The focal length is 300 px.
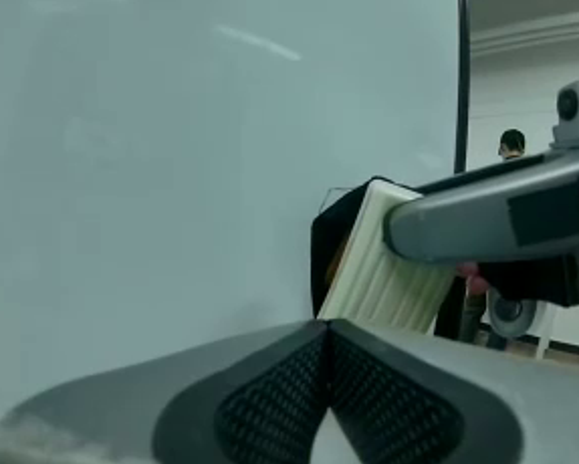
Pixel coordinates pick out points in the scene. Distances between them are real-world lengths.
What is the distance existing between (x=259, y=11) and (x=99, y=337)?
0.192 m

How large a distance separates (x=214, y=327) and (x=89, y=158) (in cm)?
10.9

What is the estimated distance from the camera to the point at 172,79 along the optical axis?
130 millimetres

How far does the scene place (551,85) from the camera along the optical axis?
189.6cm

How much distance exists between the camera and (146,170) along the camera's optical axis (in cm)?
13.5

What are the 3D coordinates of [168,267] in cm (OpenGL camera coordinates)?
(-6.0, -1.9, -15.2)

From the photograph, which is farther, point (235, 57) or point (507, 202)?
point (235, 57)

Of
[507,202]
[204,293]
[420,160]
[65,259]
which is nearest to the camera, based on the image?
[507,202]

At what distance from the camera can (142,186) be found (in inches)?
5.35

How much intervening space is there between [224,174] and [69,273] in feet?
0.290

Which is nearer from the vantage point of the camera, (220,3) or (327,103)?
(220,3)

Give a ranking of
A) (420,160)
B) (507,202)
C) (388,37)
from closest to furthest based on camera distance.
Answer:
1. (507,202)
2. (388,37)
3. (420,160)

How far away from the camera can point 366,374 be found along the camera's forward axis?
90 mm

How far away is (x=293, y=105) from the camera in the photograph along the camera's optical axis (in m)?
0.170

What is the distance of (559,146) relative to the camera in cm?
12.8

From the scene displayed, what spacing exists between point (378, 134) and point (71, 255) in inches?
8.15

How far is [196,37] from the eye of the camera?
130 mm

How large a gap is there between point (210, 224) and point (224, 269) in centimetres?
2.6

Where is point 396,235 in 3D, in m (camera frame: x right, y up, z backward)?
(0.048, -0.002, -0.134)

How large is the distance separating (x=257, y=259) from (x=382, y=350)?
10.3 centimetres

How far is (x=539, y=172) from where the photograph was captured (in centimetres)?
9.0

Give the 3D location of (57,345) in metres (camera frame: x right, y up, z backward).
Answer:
(-0.108, -0.058, -0.128)

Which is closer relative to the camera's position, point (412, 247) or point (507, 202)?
point (507, 202)
